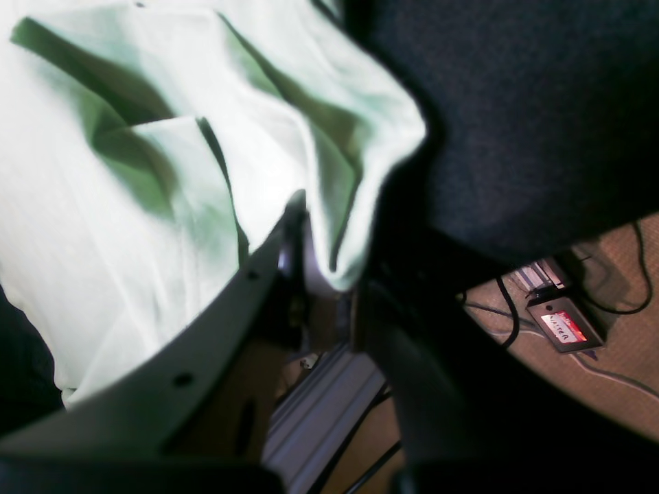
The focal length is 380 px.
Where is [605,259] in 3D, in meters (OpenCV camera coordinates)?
(0.544, 0.025, 0.731)

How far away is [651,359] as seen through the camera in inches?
30.03

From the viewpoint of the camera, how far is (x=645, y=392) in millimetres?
798

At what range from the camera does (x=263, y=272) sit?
0.084 meters

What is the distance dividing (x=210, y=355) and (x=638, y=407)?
3.589 ft

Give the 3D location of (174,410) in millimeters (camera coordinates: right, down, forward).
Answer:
(-21, 22, 51)

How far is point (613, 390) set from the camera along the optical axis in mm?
838

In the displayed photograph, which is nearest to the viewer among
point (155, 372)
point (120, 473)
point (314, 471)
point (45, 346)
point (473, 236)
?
point (120, 473)

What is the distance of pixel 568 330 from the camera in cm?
79.3

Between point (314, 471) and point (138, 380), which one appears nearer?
point (138, 380)

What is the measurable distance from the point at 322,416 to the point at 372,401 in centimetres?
6.7

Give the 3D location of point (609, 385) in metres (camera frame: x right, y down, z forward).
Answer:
(0.634, 0.313, 0.837)

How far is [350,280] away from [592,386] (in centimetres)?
103.5

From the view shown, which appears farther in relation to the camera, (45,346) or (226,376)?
(45,346)

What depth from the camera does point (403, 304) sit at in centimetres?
7.7

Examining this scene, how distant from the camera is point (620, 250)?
2.331ft

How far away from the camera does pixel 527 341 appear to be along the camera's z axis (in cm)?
91.0

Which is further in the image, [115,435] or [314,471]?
[314,471]

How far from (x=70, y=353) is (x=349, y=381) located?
341 mm

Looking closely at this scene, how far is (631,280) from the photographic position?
2.368 ft

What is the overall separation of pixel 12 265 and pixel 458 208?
53.7 cm

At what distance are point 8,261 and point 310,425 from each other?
1.308 feet

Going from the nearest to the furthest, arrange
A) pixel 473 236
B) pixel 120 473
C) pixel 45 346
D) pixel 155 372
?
1. pixel 120 473
2. pixel 155 372
3. pixel 473 236
4. pixel 45 346
